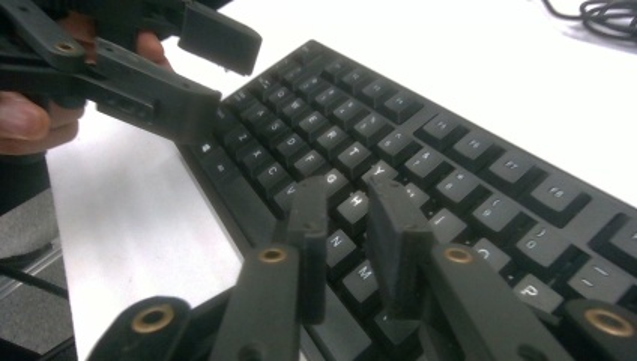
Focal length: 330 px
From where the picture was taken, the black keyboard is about 12 centimetres away.
